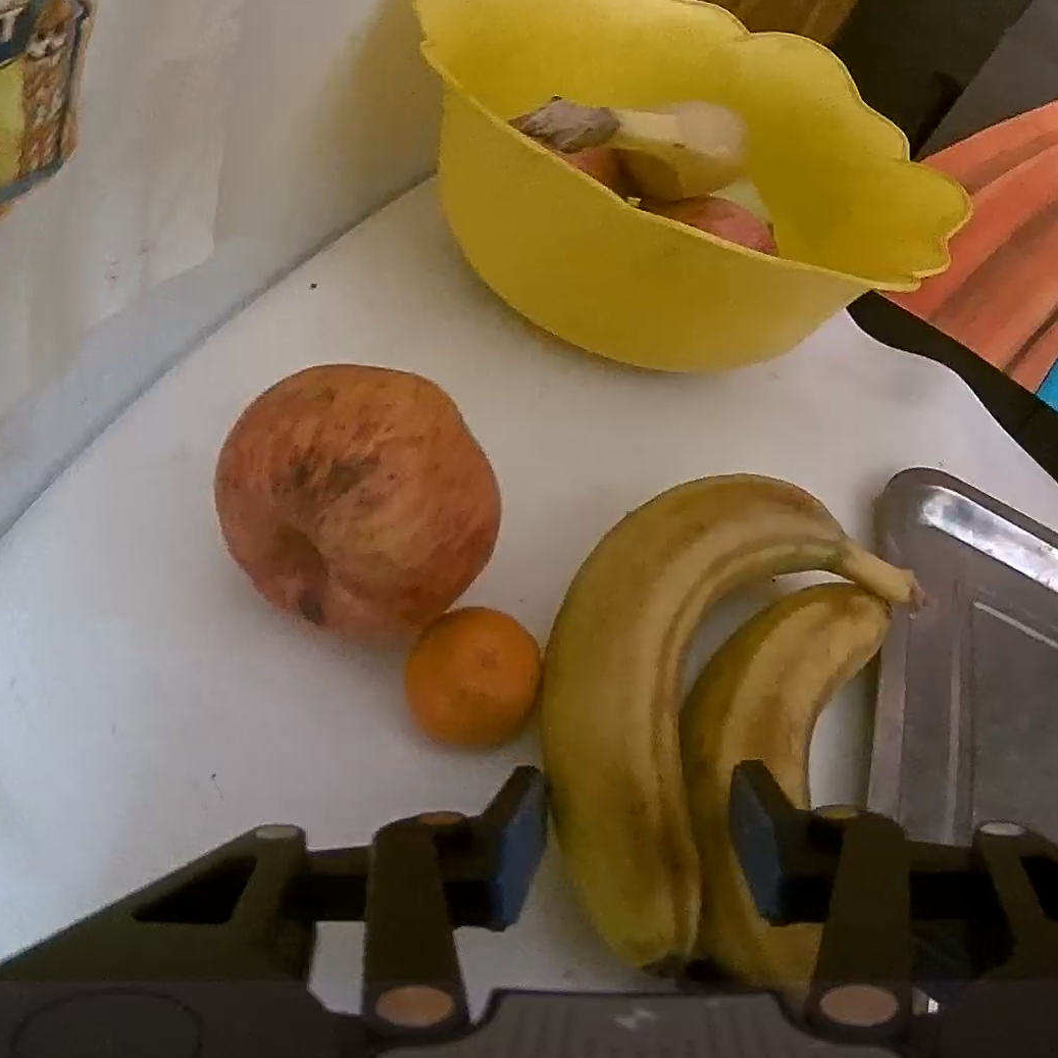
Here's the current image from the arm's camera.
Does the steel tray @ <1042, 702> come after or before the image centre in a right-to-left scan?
Before.
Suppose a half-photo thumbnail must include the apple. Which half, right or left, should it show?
Left.
